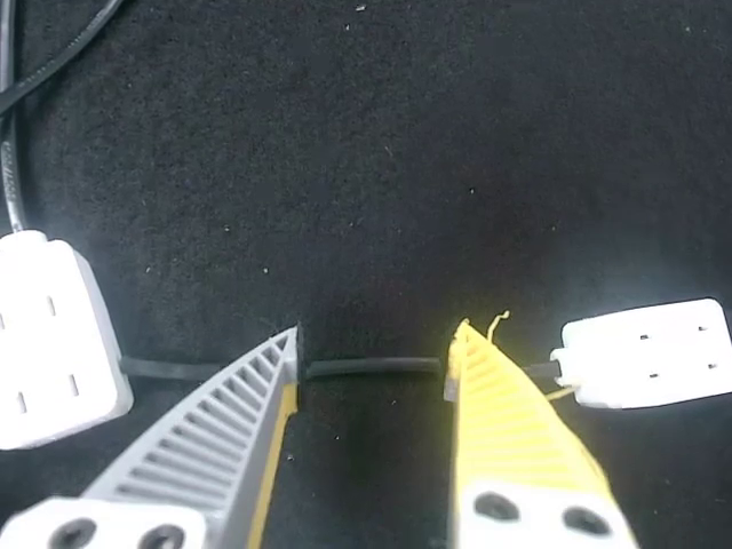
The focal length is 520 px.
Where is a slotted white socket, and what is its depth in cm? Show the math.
Position in the image: (647, 353)
Edges: (633, 309), (651, 406)
Size in the image = sqrt((651 - 633)**2 + (406 - 309)**2) = 99 px
Actual size ~ 3.1 cm
Depth = focal length * actual size / size in the image = 520 * 3.1 / 99 = 16.3 cm
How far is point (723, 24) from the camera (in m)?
0.247
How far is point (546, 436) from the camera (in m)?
0.089
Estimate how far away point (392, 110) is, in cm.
20.1
